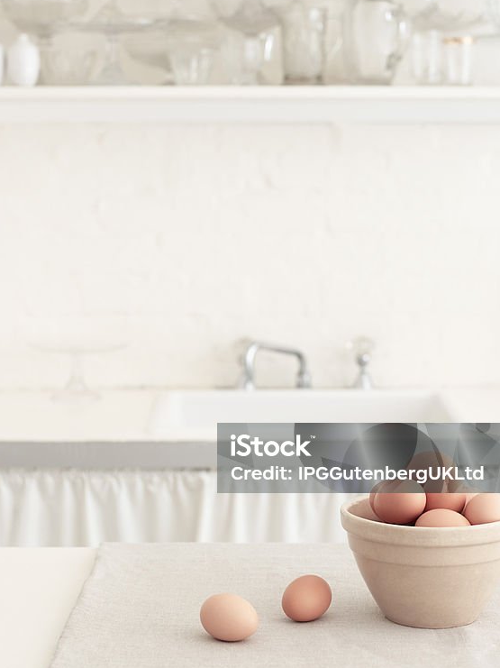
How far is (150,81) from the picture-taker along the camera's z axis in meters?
2.98

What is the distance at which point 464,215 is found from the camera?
3.05 m

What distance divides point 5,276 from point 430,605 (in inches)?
81.1

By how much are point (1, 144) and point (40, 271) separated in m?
0.36

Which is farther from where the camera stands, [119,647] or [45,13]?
[45,13]

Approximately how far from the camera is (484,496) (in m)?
1.24

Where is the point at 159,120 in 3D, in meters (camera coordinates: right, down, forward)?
(-0.24, -0.56, 2.90)

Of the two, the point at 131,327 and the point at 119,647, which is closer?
the point at 119,647

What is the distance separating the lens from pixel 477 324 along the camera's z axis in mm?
3083

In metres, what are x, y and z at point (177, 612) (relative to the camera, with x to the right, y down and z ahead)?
(-0.09, 0.33, 1.32)

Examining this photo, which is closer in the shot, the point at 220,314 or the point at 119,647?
the point at 119,647

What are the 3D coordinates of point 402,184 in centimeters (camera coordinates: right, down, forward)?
(41, -41, 304)

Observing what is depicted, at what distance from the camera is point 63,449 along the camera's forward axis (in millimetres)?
2448

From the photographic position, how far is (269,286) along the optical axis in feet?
10.1

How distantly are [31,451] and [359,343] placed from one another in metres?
1.00

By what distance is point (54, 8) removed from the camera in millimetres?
2724

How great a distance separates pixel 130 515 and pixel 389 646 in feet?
4.40

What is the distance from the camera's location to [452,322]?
3080 millimetres

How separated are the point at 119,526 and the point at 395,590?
133 cm

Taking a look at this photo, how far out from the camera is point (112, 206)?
119 inches

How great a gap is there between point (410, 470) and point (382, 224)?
186cm
